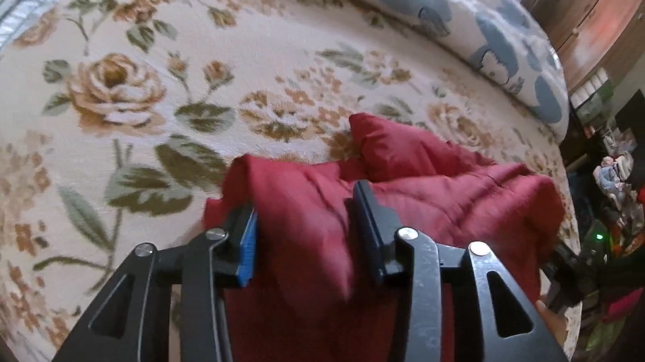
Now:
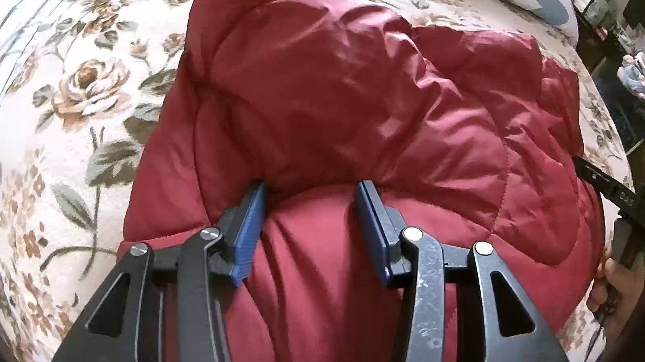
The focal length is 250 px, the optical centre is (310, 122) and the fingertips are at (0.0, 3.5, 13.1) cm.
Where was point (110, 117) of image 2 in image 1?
[140, 135]
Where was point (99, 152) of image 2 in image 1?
[124, 172]
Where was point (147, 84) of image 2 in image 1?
[185, 112]
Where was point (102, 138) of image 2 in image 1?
[129, 158]
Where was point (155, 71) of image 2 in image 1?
[194, 100]
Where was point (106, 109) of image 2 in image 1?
[135, 125]
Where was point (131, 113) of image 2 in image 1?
[165, 140]
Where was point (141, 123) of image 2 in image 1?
[175, 155]
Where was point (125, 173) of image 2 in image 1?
[153, 204]
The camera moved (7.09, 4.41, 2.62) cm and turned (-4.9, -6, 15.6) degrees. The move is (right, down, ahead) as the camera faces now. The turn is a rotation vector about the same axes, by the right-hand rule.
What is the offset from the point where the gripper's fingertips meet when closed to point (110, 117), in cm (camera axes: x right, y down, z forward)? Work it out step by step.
Match in image 1: (140, 135)
Lens distortion: too large to triangulate
Depth ≈ 20.5 cm
Right of the camera ≈ -21.5 cm
Down from the camera ≈ -0.6 cm
Offset = (right, down, depth) - fingertips = (-21.5, -0.6, 20.5) - (0.0, 3.5, 13.1) = (-21.5, -4.1, 7.4) cm
Would closing now pinch that exact spot? no
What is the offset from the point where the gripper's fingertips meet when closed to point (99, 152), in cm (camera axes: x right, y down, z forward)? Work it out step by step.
Match in image 1: (124, 172)
Lens distortion: too large to triangulate
Depth ≈ 18.4 cm
Right of the camera ≈ -21.2 cm
Down from the camera ≈ 3.0 cm
Offset = (right, down, depth) - fingertips = (-21.2, 3.0, 18.4) - (0.0, 3.5, 13.1) = (-21.2, -0.5, 5.3) cm
Would closing now pinch that exact spot? no
